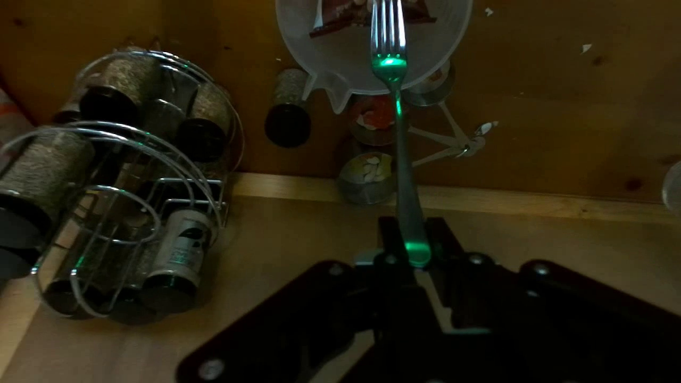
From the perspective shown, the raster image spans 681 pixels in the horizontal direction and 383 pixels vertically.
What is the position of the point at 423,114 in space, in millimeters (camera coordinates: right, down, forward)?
(96, -95, 466)

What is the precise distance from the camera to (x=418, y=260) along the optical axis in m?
0.151

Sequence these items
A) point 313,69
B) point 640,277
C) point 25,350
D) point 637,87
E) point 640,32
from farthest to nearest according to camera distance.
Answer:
1. point 640,277
2. point 637,87
3. point 640,32
4. point 25,350
5. point 313,69

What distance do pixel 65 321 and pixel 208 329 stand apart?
5.53 inches

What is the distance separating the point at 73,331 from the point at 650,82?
2.220ft

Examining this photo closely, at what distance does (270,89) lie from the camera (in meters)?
0.451

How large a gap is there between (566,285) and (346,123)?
15.67 inches

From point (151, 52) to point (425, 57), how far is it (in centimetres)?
27.4

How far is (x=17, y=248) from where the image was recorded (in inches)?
10.74

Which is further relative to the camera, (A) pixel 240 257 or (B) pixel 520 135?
(B) pixel 520 135

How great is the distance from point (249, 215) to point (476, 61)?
0.321m

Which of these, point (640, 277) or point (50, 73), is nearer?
point (50, 73)

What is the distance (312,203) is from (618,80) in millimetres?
391

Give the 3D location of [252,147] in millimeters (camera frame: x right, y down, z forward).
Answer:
(-119, -61, 509)

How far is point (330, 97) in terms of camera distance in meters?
0.337

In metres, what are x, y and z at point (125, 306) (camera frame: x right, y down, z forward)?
(-0.188, 0.097, 0.337)

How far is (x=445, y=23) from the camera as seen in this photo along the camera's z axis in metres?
0.304

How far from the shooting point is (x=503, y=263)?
0.484m

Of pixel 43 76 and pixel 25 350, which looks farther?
pixel 43 76

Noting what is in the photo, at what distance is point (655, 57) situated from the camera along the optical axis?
430 mm

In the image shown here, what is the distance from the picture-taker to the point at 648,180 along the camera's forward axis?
0.561 meters

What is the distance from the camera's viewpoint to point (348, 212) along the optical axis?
0.516 meters

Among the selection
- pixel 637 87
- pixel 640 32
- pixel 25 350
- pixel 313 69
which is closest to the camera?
pixel 313 69
